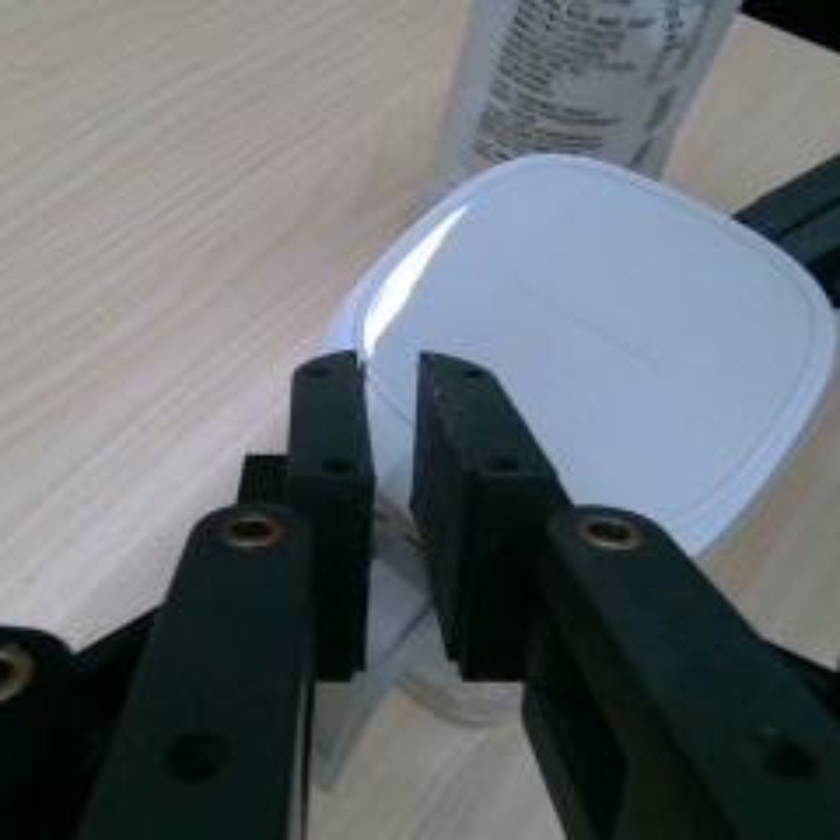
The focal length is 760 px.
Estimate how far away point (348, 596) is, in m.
0.083
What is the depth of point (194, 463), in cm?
24.9
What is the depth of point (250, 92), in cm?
36.8
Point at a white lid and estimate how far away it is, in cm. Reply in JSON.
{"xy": [649, 323], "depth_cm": 12.5}
